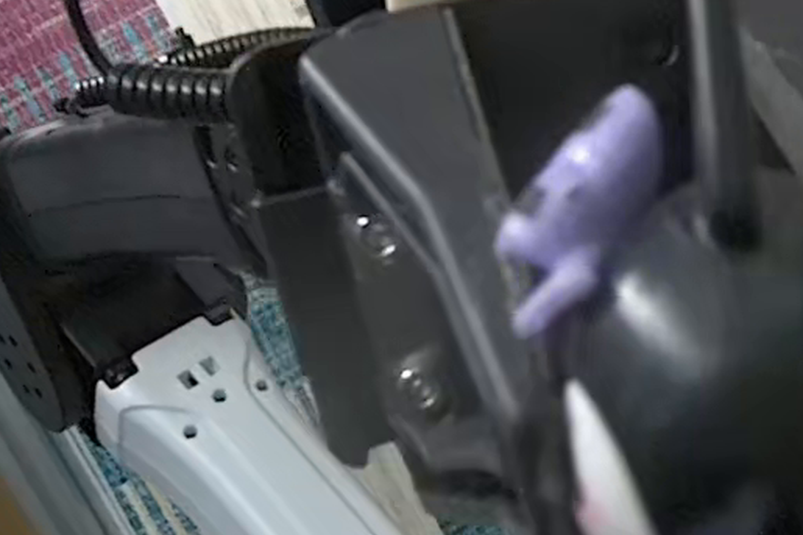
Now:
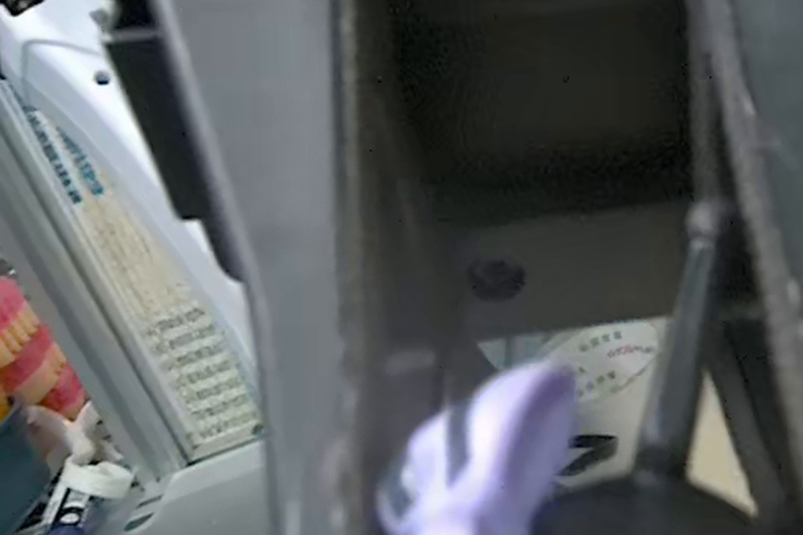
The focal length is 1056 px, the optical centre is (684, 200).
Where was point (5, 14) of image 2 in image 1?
[104, 388]
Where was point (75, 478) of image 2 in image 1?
out of view
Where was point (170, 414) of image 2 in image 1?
out of view
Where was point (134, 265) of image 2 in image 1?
out of view
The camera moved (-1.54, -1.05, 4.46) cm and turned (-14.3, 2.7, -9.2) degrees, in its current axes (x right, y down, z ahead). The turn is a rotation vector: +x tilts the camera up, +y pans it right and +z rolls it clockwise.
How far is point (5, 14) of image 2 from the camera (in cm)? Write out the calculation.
Match in image 1: (104, 388)
Lens distortion: small, but non-square pixels can throw off triangulation
Depth by eye ≈ 39.0 cm
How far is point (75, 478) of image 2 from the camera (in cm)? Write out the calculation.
Match in image 1: out of view, so can't triangulate
Depth by eye ≈ 70.5 cm
